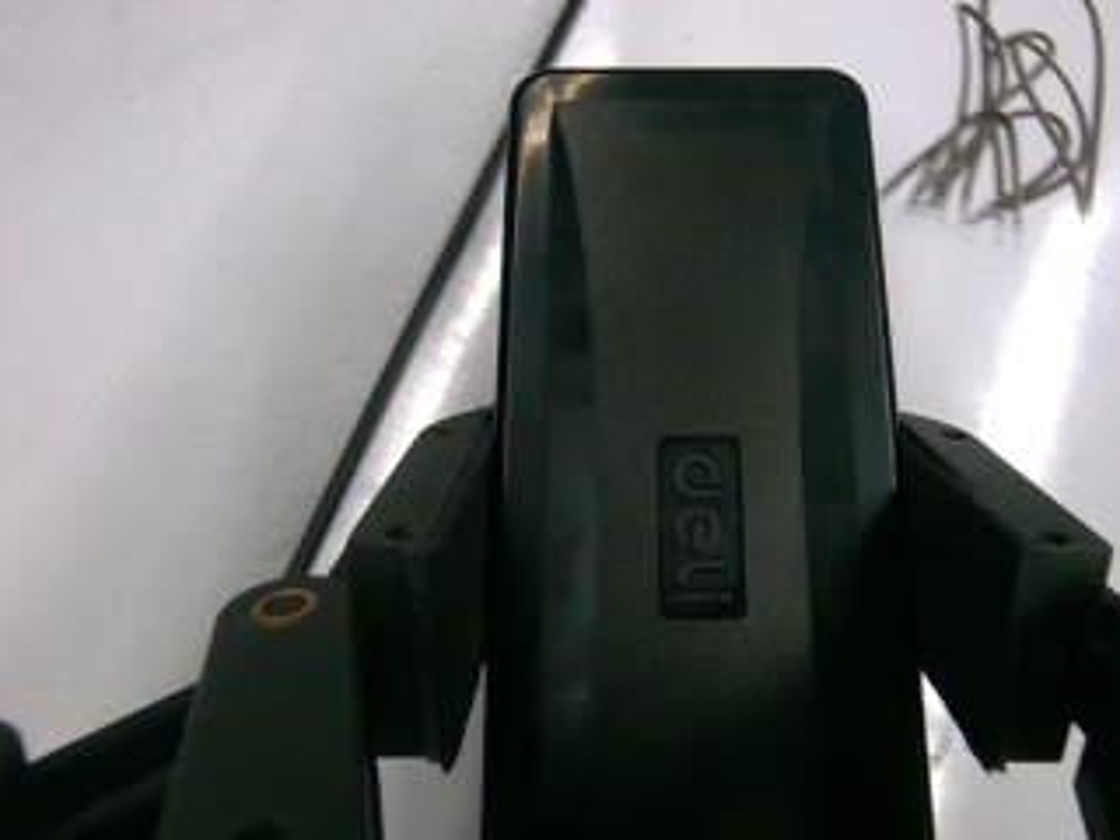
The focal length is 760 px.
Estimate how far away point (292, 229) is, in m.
0.138
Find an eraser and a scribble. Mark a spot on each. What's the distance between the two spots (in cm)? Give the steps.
Eraser: pixel (694, 439), depth ≈ 8.3 cm
Scribble: pixel (1009, 106), depth ≈ 13.7 cm
Difference in the image plane ≈ 8.6 cm
Depth difference = 13.7 − 8.3 = 5.4 cm
Distance = √(difference in the image plane² + depth difference²) = √(8.6² + 5.4²) = 10.2 cm
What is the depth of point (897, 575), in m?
0.080
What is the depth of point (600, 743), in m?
0.075
